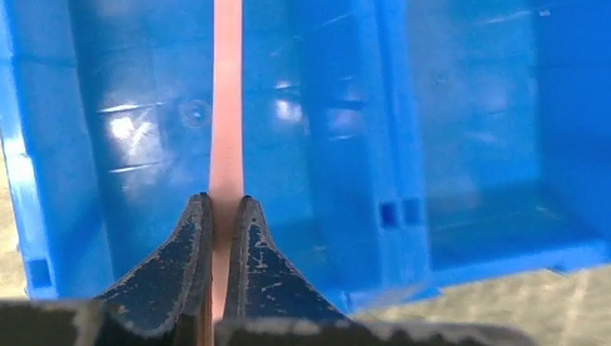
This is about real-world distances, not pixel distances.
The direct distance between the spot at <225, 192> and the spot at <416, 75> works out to 0.229 meters.
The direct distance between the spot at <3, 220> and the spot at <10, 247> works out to 0.017 meters.
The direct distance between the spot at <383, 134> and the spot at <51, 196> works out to 0.138 meters.
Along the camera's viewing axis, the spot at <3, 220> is 0.300 meters out.
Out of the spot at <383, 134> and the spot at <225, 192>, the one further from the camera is the spot at <383, 134>.
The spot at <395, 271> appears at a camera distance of 0.234 meters.
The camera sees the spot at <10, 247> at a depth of 0.303 meters.
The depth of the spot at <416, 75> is 0.339 meters.
